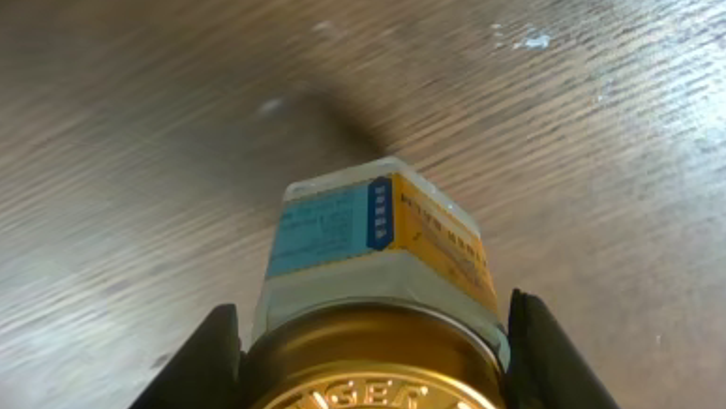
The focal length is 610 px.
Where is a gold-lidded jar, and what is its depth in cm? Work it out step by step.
Pixel: (370, 374)
Edge pixels: (242, 378), (501, 378)
Span in pixels = 501 - 242 = 259 px
Real span ≈ 3.4 cm
Depth = focal length × real span / span in pixels = 610 × 3.4 / 259 = 8.0 cm
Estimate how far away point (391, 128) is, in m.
0.135
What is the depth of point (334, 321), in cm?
7.9
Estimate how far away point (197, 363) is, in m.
0.073
